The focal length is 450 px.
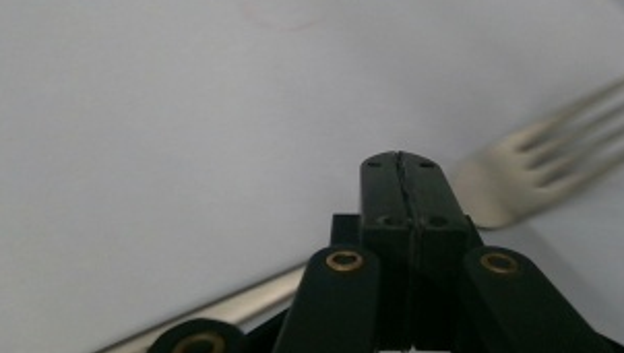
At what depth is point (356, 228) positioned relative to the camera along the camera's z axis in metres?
0.09

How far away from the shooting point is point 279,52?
0.493 ft

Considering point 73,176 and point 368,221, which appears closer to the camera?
point 368,221

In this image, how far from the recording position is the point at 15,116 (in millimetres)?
164

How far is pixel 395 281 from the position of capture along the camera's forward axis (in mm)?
75

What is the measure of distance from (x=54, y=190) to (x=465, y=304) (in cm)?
13.9

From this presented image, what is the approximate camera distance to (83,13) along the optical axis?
0.551 ft

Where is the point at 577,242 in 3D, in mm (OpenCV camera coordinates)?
(75, 19, 121)

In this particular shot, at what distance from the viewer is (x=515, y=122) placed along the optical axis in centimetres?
13.1

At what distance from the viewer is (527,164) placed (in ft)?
0.42

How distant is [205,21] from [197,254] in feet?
0.26

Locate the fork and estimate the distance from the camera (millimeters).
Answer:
(575, 147), 126 millimeters

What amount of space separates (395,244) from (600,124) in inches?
3.63

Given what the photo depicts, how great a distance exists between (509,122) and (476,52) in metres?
0.03

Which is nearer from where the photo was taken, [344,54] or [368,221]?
[368,221]

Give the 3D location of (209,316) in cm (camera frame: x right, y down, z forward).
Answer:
(-2.9, 4.1, 13.6)

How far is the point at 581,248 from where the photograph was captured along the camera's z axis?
12.0 centimetres

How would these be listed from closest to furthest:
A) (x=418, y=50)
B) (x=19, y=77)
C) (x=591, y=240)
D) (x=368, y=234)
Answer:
(x=368, y=234) → (x=591, y=240) → (x=418, y=50) → (x=19, y=77)
